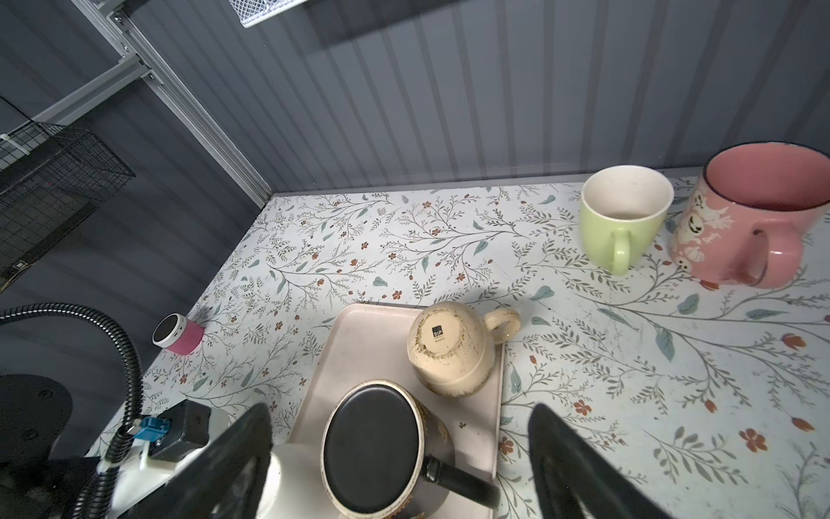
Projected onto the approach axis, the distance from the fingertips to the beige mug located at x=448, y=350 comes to 16.5 centimetres.
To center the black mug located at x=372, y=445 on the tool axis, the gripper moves 2.7 centimetres left and 16.3 centimetres down.
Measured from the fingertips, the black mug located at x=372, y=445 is 19.0 centimetres away.
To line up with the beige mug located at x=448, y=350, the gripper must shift right.
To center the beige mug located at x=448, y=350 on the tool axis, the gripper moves 4.6 centimetres right and 12.8 centimetres down.
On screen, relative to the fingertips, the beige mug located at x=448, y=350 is higher.
